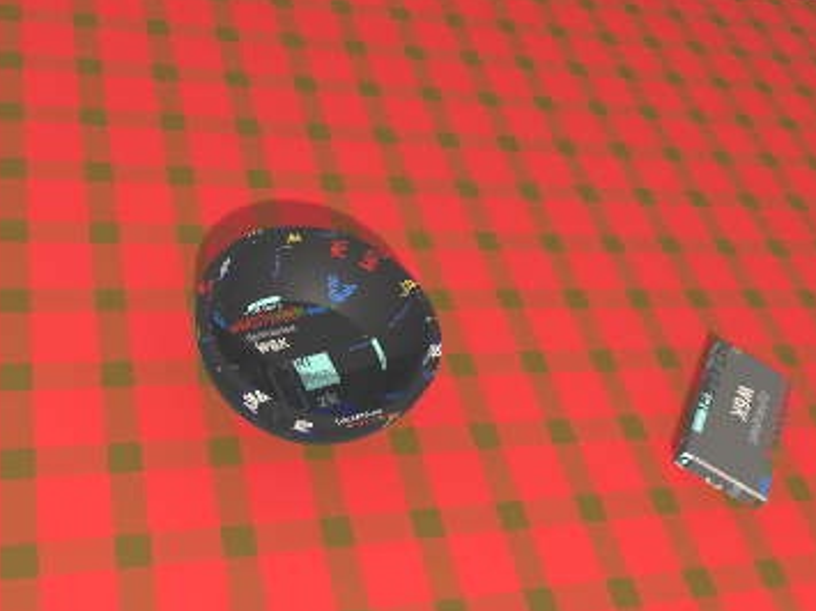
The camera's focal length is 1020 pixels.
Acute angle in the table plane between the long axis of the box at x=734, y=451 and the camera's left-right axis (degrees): 64
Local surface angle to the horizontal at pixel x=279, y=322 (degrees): 0
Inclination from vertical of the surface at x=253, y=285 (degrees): 27
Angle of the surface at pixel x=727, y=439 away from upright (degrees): 90
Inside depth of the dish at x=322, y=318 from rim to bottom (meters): 0.02
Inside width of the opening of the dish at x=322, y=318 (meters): 0.06
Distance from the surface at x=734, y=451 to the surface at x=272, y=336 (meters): 0.15
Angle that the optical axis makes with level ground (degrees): 46
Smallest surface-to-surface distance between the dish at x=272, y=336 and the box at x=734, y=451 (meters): 0.09
